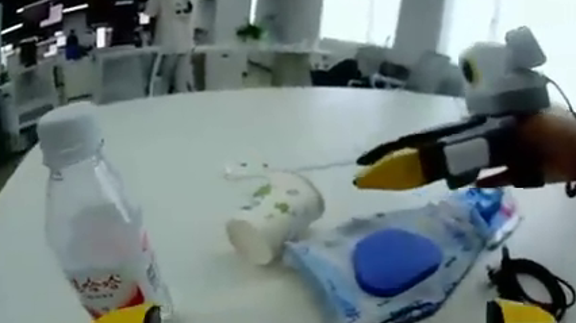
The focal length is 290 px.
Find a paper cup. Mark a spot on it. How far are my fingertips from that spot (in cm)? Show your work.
Where the fingertips would meet: at (307, 296), depth: about 12.4 cm
Paper cup: at (287, 204), depth: about 26.3 cm
Ahead = object depth - fingertip depth = 26.3 - 12.4 = 13.9 cm
Right of the fingertips: about -2.1 cm
Down from the fingertips: about -3.3 cm
Total distance = sqrt(ahead^2 + right^2 + down^2) = sqrt(13.9^2 + (-2.1)^2 + (-3.3)^2) = 14.4 cm
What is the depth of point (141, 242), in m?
0.126
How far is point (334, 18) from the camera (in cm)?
379.3
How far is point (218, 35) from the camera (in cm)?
488.4
